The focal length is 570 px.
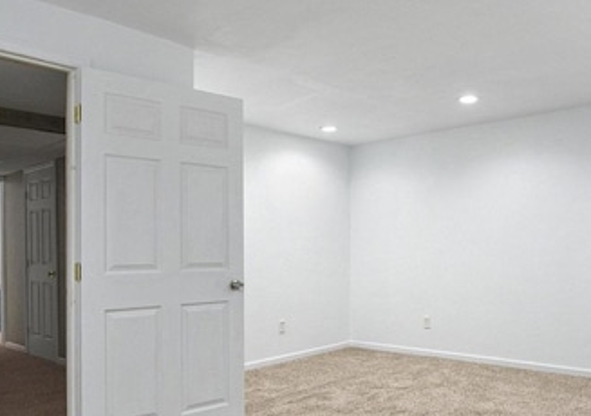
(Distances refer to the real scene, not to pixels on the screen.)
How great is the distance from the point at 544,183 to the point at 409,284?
71.9 inches

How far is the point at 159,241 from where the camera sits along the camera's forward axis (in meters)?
3.25

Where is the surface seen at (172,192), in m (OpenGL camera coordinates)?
(-0.66, 0.07, -3.32)

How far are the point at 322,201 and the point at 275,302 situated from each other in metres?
1.30

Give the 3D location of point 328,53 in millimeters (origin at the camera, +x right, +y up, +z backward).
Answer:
(227, 972, -3704)

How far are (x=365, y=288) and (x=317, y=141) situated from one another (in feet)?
5.76

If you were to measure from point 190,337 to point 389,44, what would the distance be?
2.10m

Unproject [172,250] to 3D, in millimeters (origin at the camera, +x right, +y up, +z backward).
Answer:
(-667, -248, -3293)

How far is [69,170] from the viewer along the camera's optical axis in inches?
125

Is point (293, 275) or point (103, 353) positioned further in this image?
point (293, 275)

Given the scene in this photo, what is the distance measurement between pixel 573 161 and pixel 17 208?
256 inches

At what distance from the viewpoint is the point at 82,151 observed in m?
3.08

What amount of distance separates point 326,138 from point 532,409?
145 inches

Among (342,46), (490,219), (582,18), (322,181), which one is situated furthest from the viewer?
(322,181)

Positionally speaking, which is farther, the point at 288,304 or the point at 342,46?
the point at 288,304

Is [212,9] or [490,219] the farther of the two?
[490,219]

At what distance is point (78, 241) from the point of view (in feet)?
9.97

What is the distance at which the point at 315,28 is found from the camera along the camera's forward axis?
10.8ft

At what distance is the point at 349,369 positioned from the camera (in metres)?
5.29

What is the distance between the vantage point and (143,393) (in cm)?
312

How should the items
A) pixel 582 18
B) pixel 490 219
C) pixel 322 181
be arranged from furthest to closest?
1. pixel 322 181
2. pixel 490 219
3. pixel 582 18

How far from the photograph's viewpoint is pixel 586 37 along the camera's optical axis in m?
3.23

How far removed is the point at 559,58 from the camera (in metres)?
3.61
